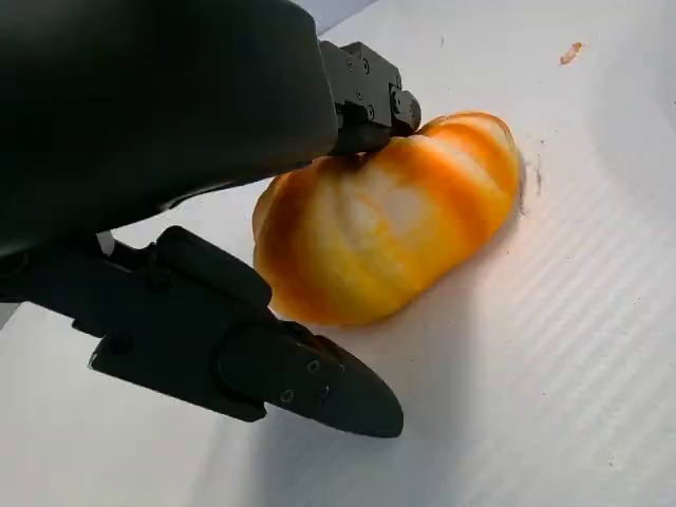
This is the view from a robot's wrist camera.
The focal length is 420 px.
From the lens, pixel <372, 405> is about 4.3 inches away.
Looking at pixel <238, 476> and pixel <642, 446>, the camera sits closer to pixel <642, 446>.
By my estimate, pixel <312, 214> is 5.5 inches from the camera.
Pixel <381, 221> has a depth from the camera of 5.3 inches.
The range from the camera to pixel <624, 137> is 5.9 inches.
Looking through the camera, pixel <554, 228> is about 5.6 inches away.
